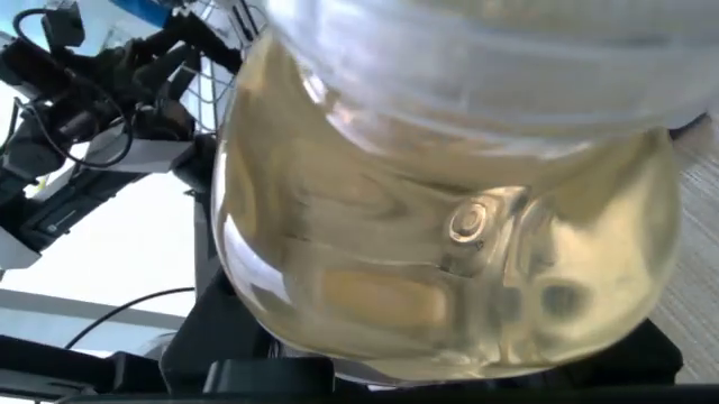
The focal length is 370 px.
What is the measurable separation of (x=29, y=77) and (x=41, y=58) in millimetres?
27

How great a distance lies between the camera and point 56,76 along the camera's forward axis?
462 mm

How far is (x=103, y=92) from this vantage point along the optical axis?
477 mm

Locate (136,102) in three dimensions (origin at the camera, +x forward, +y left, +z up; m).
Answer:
(0.498, 0.301, 0.132)

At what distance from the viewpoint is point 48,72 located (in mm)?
458

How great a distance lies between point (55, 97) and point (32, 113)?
0.04m

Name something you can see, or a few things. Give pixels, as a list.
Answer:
- bottle (449, 225)

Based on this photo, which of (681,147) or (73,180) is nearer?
(681,147)

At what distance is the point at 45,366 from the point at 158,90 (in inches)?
14.70

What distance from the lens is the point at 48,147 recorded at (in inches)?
19.29

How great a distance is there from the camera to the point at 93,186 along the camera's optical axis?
1.761 feet

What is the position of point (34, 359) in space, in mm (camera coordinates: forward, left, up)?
(275, 244, -121)

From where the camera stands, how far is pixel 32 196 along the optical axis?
0.53m

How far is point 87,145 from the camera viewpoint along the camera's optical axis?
0.50m

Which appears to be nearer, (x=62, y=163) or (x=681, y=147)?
(x=681, y=147)

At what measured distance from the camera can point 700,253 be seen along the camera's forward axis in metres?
0.26

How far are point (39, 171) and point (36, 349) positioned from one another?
340mm
